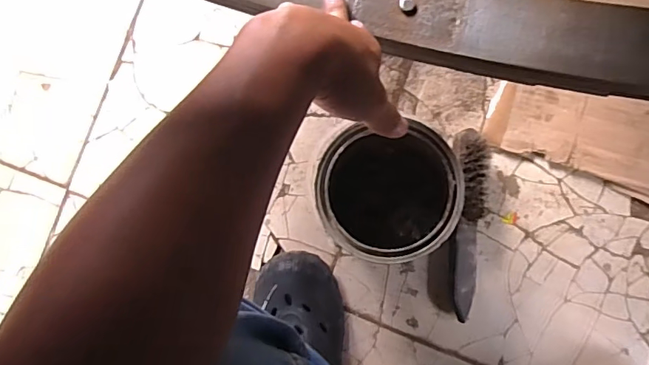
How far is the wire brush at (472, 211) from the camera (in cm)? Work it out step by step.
Opposite edges: (470, 128), (465, 322)
Real size across the view ≈ 24.5 cm
Apparent size = sqrt((470 - 465)^2 + (322 - 128)^2) = 194 px
Focal length ≈ 480 px
Depth = focal length * real size / apparent size = 480 * 24.5 / 194 = 60.6 cm
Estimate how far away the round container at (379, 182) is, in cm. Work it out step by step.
Opposite edges: (313, 190), (465, 190)
Real size across the view ≈ 18.0 cm
Apparent size = 465 - 313 = 152 px
Depth = focal length * real size / apparent size = 480 * 18.0 / 152 = 56.8 cm
